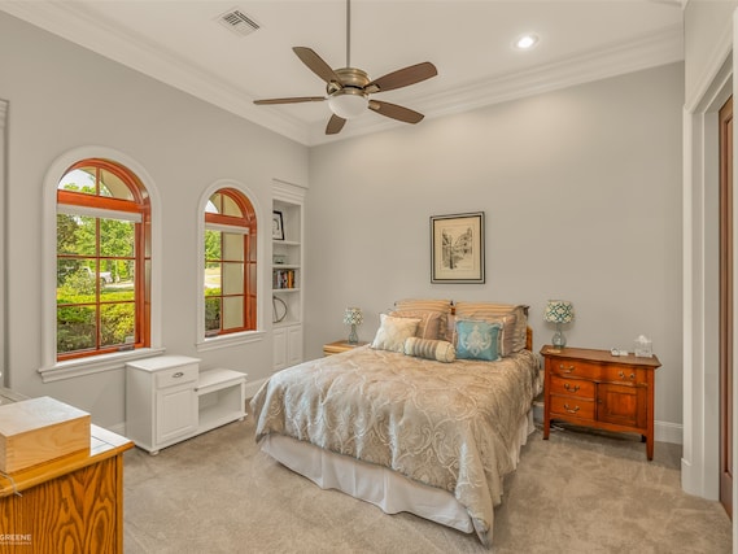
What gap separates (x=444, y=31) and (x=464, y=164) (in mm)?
1329

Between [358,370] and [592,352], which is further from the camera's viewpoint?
[592,352]

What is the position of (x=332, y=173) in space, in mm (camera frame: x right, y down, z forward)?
(-460, -1299, 5122)

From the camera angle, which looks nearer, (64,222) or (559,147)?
(64,222)

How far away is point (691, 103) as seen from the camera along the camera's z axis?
8.39 feet

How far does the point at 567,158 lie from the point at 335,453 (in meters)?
3.20

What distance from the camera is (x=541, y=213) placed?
3903mm

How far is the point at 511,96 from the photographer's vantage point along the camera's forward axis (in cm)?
401

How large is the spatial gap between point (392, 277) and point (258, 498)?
2.76 metres

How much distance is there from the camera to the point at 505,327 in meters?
3.61

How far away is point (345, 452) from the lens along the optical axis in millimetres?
2512

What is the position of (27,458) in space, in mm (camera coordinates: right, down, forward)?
(-924, 492, 1074)

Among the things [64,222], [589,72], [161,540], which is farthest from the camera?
[589,72]

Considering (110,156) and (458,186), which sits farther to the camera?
(458,186)

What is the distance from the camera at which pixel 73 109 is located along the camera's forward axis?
9.73 feet

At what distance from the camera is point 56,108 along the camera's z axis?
2870 millimetres

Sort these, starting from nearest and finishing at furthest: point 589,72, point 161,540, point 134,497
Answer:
1. point 161,540
2. point 134,497
3. point 589,72

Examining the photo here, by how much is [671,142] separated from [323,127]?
11.5 ft

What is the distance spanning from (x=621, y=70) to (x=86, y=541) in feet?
15.0

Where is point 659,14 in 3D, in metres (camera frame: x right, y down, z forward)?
(2.13, -1.92, 3.10)

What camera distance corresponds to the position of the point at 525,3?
116 inches

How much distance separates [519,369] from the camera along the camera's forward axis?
326 centimetres

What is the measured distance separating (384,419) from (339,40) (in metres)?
2.91
